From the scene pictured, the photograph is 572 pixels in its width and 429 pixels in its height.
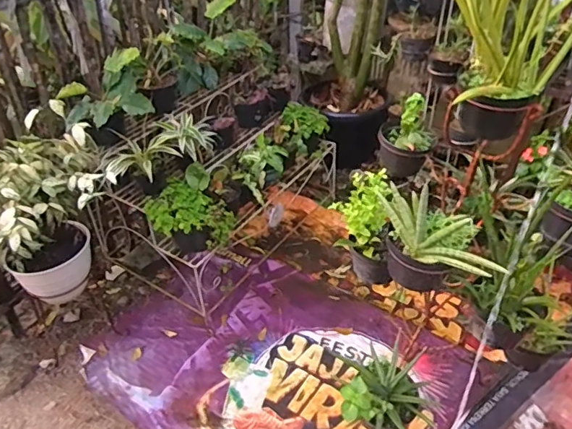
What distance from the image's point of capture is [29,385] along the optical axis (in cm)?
172.3

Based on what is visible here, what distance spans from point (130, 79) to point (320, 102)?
127.8 centimetres

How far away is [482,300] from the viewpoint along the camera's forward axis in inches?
48.22

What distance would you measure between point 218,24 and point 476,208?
1.649 metres

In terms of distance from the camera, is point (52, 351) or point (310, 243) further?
point (310, 243)

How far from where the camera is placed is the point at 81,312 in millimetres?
1998

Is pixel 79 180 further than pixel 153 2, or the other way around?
pixel 153 2

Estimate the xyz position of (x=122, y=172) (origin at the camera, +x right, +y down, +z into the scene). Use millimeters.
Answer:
(-558, -144, 1611)

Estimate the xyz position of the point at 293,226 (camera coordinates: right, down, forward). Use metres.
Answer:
(0.036, 0.060, 2.456)

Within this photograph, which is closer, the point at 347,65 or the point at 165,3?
the point at 165,3

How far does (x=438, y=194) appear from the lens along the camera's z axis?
139.4 cm

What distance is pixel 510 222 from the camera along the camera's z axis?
1.465 meters

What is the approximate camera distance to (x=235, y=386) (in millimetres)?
1768

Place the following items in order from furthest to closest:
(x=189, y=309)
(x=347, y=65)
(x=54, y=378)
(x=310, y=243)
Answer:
(x=347, y=65) > (x=310, y=243) > (x=189, y=309) > (x=54, y=378)

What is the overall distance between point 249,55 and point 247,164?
58.1cm

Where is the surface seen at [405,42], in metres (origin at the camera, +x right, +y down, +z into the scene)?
(0.521, -0.753, 2.169)

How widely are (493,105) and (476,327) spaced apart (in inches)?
21.81

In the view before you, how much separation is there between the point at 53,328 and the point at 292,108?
1466 mm

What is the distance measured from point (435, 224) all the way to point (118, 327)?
1.411 metres

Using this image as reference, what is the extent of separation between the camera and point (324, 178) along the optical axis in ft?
8.237

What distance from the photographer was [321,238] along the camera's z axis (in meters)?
2.482

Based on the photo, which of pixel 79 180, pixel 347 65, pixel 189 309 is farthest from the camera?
pixel 347 65

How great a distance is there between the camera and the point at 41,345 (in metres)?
1.837
